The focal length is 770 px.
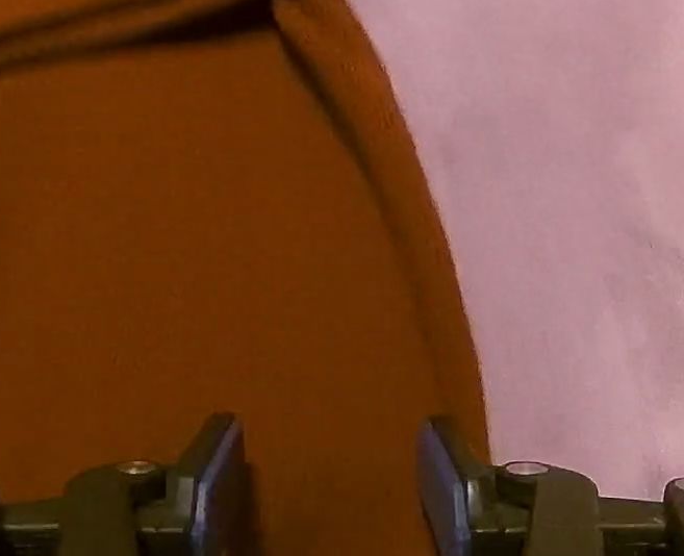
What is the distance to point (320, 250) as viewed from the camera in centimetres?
20.5

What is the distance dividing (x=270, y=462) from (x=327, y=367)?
27mm

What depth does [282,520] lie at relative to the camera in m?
0.161

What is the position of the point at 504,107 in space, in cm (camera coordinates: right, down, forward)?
(5.4, -5.6, 25.0)

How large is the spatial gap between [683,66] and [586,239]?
3.84 inches

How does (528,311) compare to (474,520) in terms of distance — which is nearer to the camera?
(474,520)

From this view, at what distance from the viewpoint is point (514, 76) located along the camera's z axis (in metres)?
0.261

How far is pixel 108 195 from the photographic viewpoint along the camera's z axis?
0.237 meters

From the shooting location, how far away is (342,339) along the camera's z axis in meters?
0.185

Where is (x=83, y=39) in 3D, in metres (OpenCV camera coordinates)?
(-0.107, -0.098, 0.298)

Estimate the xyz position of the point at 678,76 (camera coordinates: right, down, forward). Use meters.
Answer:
(0.119, -0.070, 0.249)

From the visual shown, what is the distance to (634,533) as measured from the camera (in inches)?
3.39

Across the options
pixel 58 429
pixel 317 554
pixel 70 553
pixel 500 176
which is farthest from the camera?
pixel 500 176

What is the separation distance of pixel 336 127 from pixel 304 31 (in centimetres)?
5.2

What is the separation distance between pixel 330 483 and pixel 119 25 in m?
0.220

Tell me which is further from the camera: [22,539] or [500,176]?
[500,176]

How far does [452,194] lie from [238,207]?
0.063m

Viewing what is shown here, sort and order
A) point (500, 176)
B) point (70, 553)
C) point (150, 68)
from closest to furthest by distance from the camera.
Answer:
point (70, 553), point (500, 176), point (150, 68)

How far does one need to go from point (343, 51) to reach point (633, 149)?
103mm

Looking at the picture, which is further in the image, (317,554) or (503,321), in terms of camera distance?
(503,321)

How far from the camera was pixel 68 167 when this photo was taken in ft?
0.817

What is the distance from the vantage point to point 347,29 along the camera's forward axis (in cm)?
26.9

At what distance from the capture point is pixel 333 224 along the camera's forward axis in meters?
0.210
